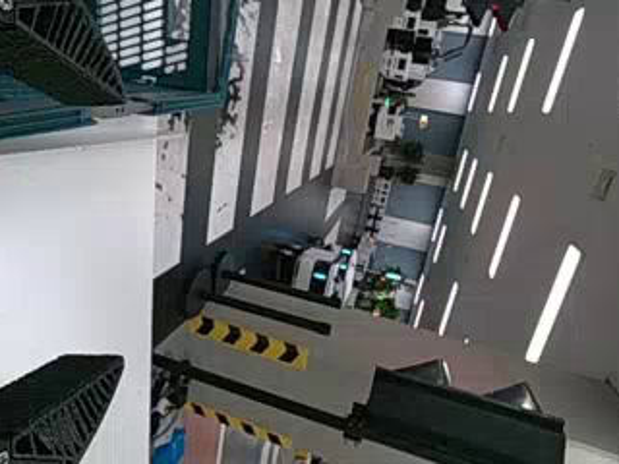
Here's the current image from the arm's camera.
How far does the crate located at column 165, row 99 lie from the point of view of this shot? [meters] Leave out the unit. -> 0.321
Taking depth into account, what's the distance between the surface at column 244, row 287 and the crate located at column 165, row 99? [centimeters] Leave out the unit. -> 304.7
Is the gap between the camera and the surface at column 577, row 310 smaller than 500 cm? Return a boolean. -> True
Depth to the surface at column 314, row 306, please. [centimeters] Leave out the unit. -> 318.1
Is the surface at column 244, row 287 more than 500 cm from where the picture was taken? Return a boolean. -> False
